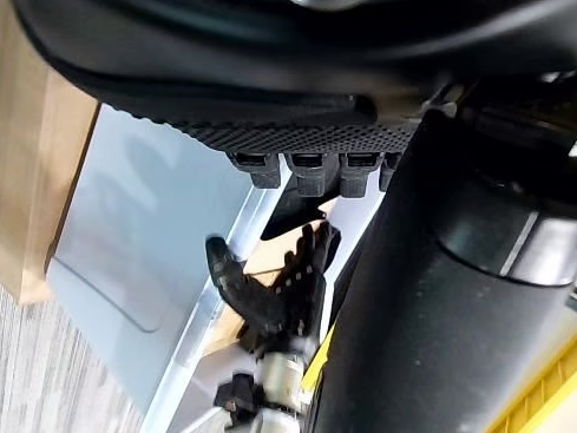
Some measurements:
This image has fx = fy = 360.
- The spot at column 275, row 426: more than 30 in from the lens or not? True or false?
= false
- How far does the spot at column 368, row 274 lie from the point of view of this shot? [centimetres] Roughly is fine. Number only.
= 7
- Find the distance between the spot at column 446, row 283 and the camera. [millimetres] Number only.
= 58
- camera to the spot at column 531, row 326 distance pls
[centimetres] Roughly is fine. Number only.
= 6
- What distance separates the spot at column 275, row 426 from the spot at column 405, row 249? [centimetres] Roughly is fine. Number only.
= 34
